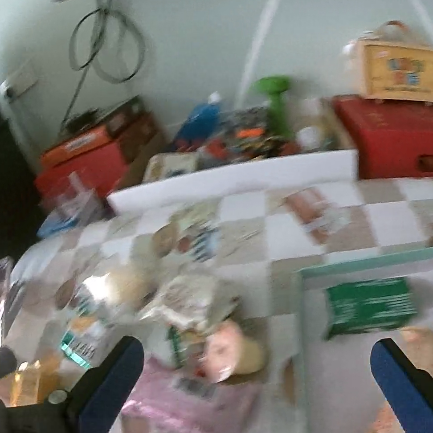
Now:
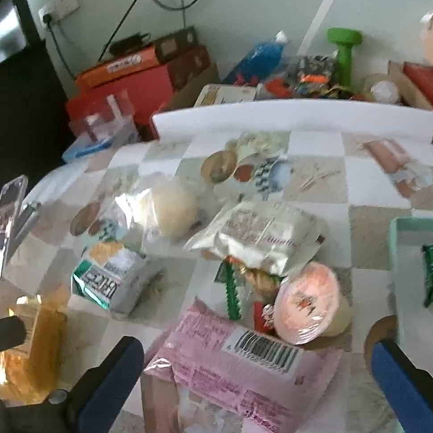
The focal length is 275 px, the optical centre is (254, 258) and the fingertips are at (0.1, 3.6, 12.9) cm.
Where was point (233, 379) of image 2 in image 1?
[177, 409]
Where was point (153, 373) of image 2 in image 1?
[129, 411]
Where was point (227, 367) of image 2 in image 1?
[173, 402]
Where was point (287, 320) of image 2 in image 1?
[212, 364]
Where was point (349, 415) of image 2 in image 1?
[272, 432]
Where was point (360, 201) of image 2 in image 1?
[279, 255]
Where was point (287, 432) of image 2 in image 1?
out of view
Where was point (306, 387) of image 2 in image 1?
[228, 412]
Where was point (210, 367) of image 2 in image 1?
[162, 402]
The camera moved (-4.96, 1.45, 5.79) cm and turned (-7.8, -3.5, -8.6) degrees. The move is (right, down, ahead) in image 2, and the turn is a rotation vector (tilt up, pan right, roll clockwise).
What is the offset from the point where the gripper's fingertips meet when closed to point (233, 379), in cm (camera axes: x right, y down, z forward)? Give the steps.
In image 1: (177, 409)
Lens distortion: too large to triangulate
Estimated depth ≈ 13.0 cm
Right of the camera ≈ -1.1 cm
Down from the camera ≈ 6.1 cm
Offset = (right, down, depth) - fingertips = (-1.1, 6.1, 13.0) - (0.1, 3.6, 12.9) = (-1.2, 2.5, 0.1) cm
Between the fingers? no
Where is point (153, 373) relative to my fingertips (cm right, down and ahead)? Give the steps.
In image 1: (129, 411)
Lens distortion: too large to triangulate
Estimated depth ≈ 14.7 cm
Right of the camera ≈ -6.1 cm
Down from the camera ≈ 6.9 cm
Offset = (right, down, depth) - fingertips = (-6.1, 6.9, 14.7) - (0.1, 3.6, 12.9) = (-6.2, 3.3, 1.8) cm
Between the fingers? no
